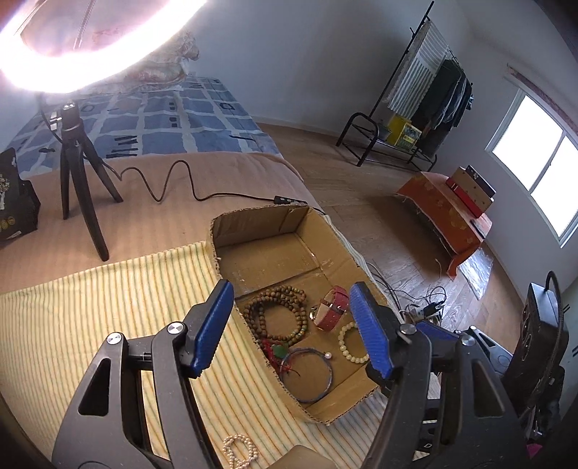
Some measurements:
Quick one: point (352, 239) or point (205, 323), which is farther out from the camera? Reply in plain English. Between point (352, 239) and point (205, 323), the one that lies farther from the camera is point (352, 239).
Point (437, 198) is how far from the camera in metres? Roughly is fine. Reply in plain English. The estimated depth of point (437, 198) from the camera is 1.25 meters.
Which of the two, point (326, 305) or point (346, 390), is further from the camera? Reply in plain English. Between point (326, 305) and point (346, 390), the object deeper in the scene is point (326, 305).
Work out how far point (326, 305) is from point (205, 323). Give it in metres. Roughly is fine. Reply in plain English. In the real scene, point (326, 305) and point (205, 323) are separated by 0.23 meters, point to point.
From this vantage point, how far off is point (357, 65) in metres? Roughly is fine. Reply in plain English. From the viewpoint of this photo, point (357, 65) is 1.47 meters away.
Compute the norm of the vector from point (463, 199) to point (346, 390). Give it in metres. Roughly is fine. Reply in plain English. The 3D distance between point (463, 199) and point (346, 390) comes to 1.75 meters.
